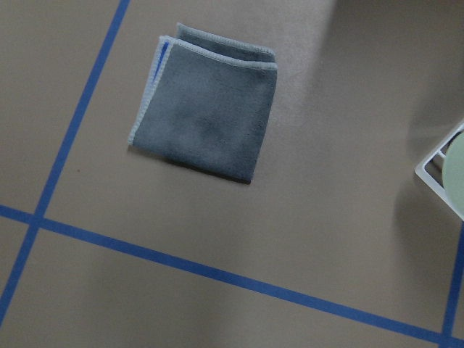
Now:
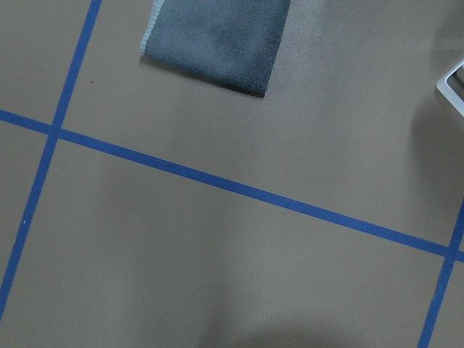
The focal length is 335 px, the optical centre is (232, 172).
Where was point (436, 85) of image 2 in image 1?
[415, 171]
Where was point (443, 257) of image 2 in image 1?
[436, 344]
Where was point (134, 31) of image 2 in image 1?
[122, 121]
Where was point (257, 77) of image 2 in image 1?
[244, 166]
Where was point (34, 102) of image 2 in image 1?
[17, 191]
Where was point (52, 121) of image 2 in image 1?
[34, 210]
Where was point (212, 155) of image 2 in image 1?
[199, 243]
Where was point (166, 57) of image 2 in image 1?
[154, 147]
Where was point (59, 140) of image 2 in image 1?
[40, 230]
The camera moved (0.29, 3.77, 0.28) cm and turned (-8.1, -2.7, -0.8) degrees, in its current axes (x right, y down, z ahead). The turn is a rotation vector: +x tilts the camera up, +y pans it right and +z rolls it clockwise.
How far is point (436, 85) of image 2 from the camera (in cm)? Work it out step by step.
Same point in image 1: (415, 171)
Lens distortion: small
Without the rotation = (415, 171) rotated by (8.1, 2.7, 0.8) degrees = (438, 125)
Shift in y = 125 - 85 = 40 px
Pixels from centre = 125 - 172 = -47 px
Depth = (focal length × move down - pixels from centre × move ahead) / shift = (335 × 3.77 - (-47) × 0.28) / 40 = (1262.95 - (-13.16)) / 40 = 1276.11 / 40 = 31.9 cm
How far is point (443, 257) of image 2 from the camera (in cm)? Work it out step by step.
Same point in image 1: (436, 344)
Lens distortion: small
Without the rotation = (436, 344) rotated by (8.1, 2.7, 0.8) degrees = (443, 295)
Shift in y = 295 - 257 = 38 px
Pixels from centre = 295 - 172 = 123 px
Depth = (focal length × move down - pixels from centre × move ahead) / shift = (335 × 3.77 - 123 × 0.28) / 38 = (1262.95 - 34.44) / 38 = 1228.51 / 38 = 32.3 cm
